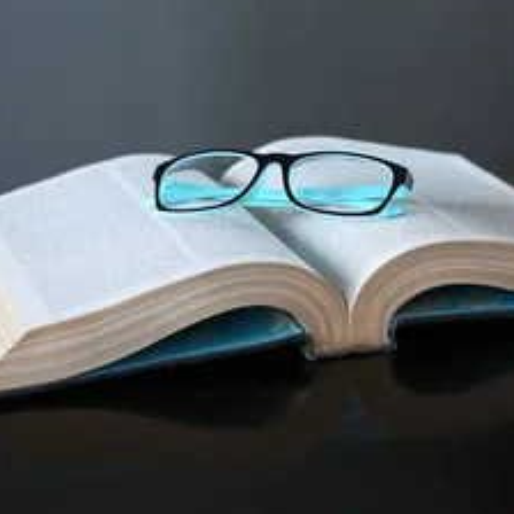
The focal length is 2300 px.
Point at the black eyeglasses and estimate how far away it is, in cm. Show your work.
Location: (294, 187)
Endpoints: (154, 180), (411, 184)
Span in the image = sqrt((411 - 154)^2 + (184 - 180)^2) = 257 px
True span ≈ 13.2 cm
Distance from the camera = focal length * true span / span in the image = 2300 * 13.2 / 257 = 118.1 cm
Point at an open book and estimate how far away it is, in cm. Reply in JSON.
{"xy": [228, 276], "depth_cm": 105.9}
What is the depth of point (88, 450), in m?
0.983
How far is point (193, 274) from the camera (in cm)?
105.4
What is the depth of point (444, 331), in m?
1.126
